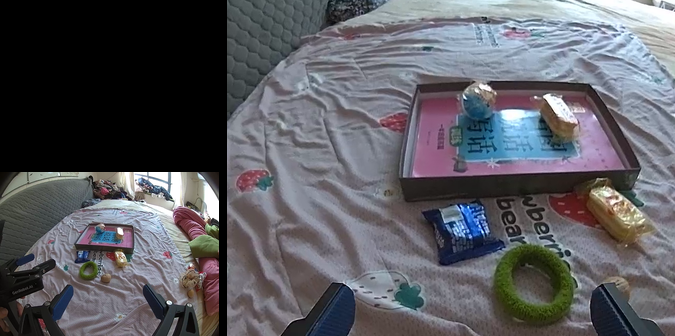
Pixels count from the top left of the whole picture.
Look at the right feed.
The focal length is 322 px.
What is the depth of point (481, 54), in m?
0.649
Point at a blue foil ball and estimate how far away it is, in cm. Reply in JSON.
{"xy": [477, 100], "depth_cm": 45.2}
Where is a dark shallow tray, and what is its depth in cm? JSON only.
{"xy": [517, 187], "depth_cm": 38.0}
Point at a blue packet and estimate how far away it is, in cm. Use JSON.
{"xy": [463, 230], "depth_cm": 32.8}
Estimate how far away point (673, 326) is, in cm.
24.5
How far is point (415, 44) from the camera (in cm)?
69.9
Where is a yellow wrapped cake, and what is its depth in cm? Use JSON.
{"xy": [616, 212], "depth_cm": 33.0}
